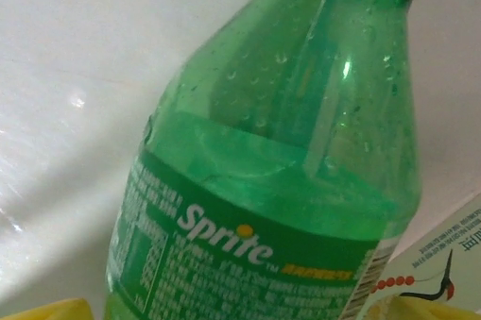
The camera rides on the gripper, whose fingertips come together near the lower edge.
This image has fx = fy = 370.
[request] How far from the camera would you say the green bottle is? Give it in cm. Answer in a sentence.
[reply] The camera depth at the green bottle is 6.1 centimeters.
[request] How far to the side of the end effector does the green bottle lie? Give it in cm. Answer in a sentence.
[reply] I need to move sideways to line up with the green bottle, and the move is 0.5 centimeters to the right.
